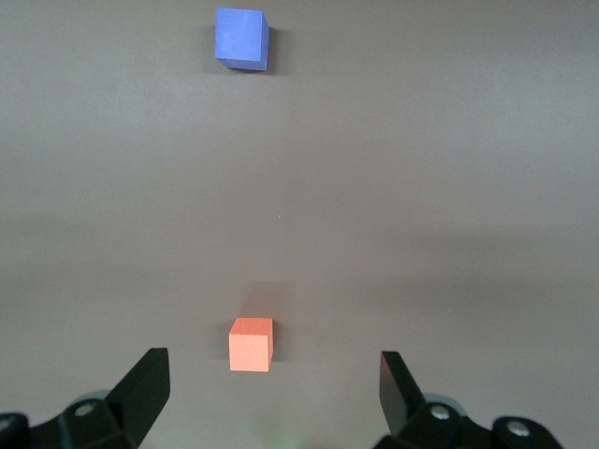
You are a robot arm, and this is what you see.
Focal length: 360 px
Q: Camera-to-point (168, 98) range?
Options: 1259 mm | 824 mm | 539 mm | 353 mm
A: 539 mm
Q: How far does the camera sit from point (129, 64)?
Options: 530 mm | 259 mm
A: 530 mm
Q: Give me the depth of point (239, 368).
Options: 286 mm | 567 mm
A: 567 mm
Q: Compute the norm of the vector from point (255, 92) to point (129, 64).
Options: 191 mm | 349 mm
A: 191 mm
